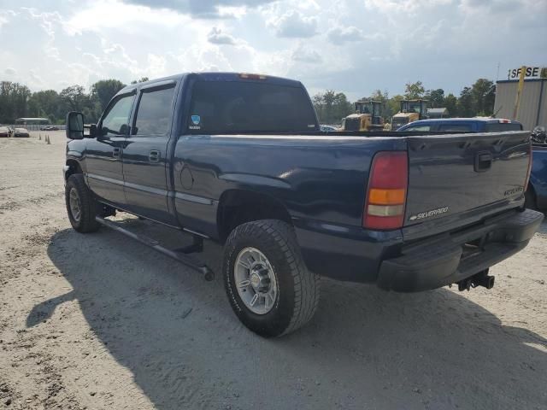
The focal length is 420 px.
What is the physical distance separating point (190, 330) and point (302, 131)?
2569 millimetres

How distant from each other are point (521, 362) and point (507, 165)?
1.39 meters

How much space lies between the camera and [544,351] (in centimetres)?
293

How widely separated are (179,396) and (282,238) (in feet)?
3.81

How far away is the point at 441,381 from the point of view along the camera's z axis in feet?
8.57

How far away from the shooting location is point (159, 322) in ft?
11.1

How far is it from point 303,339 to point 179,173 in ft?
5.77

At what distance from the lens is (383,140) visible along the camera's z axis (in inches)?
90.6

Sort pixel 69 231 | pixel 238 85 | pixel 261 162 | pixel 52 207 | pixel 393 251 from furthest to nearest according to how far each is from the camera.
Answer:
1. pixel 52 207
2. pixel 69 231
3. pixel 238 85
4. pixel 261 162
5. pixel 393 251

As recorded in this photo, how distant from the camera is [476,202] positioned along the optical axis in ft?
9.52

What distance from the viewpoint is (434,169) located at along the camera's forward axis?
2484 mm

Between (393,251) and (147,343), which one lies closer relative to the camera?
(393,251)

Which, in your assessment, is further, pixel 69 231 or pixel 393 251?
pixel 69 231

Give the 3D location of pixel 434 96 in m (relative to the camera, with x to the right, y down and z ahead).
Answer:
(28.87, -19.37, 74.81)

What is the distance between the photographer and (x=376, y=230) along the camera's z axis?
237 centimetres

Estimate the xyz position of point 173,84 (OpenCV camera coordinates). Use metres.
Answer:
(-0.95, -1.15, 4.00)

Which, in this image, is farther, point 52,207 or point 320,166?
point 52,207

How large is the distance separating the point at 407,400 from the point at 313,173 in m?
1.45

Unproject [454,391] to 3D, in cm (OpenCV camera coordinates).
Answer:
(109, 112, 251)

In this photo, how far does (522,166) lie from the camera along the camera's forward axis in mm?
3338

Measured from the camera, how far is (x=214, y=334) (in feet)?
10.5

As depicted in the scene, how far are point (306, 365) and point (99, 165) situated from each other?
144 inches

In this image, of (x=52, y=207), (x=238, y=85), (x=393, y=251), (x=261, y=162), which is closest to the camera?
(x=393, y=251)
